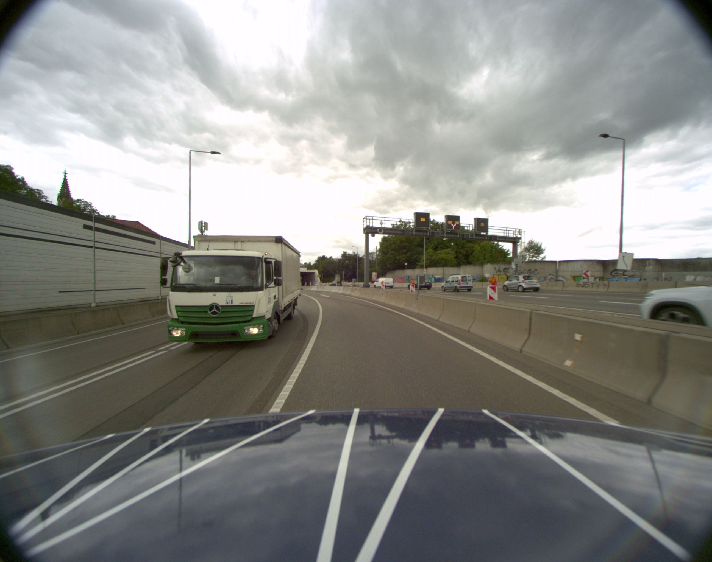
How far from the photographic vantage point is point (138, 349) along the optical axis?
7.19 metres

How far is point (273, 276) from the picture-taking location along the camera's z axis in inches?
250

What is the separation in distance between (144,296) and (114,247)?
3449 mm

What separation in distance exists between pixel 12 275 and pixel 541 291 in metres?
29.5

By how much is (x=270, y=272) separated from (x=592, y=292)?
77.5 feet

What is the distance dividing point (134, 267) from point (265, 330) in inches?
513

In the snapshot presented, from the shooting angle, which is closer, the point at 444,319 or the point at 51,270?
the point at 444,319

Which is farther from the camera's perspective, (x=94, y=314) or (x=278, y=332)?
(x=94, y=314)

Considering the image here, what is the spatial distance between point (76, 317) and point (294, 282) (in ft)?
26.3

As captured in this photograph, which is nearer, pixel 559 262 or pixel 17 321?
pixel 17 321

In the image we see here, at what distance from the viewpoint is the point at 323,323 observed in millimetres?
10078

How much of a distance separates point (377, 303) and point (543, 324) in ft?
41.7

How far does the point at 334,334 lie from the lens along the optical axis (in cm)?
802

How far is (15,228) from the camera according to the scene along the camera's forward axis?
8.55m

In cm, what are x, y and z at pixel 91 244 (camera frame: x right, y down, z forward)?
(-1202, -176, 1129)

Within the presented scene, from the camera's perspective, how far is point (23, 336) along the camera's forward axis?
7.67 m

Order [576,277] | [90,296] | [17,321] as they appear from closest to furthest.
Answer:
[17,321]
[90,296]
[576,277]

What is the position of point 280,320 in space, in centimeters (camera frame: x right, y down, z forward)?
(-245, 115, 792)

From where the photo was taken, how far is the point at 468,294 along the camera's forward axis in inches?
891

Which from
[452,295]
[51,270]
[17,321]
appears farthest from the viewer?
[452,295]

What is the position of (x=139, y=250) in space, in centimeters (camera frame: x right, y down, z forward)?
(-1253, -190, 1440)

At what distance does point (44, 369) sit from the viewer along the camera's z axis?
574cm

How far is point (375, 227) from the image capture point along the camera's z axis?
2348cm
